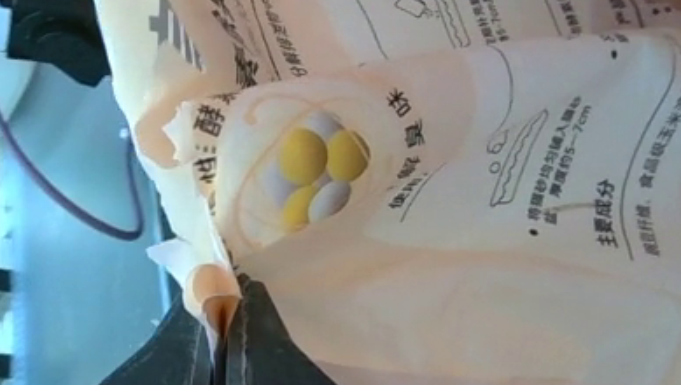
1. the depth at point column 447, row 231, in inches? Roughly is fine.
7
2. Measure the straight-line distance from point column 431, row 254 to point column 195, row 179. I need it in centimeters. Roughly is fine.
6
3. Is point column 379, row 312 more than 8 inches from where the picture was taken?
No.
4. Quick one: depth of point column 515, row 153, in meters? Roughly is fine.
0.18
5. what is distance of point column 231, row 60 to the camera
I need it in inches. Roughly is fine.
6
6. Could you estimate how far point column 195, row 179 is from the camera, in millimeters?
133
